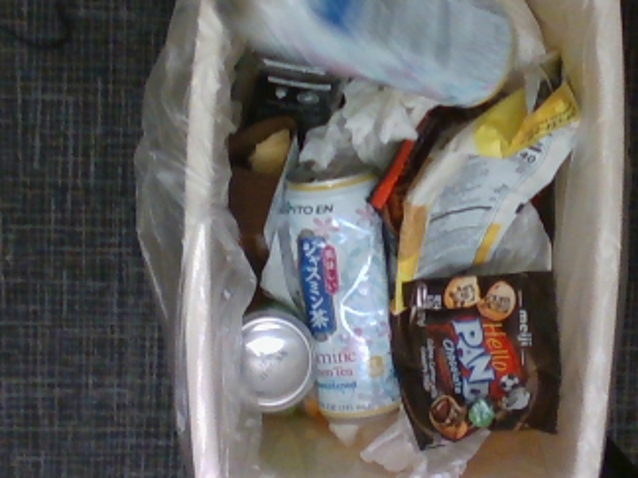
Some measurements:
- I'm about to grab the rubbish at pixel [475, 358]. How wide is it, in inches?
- 3.6 inches
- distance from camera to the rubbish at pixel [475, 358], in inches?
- 26.5 inches
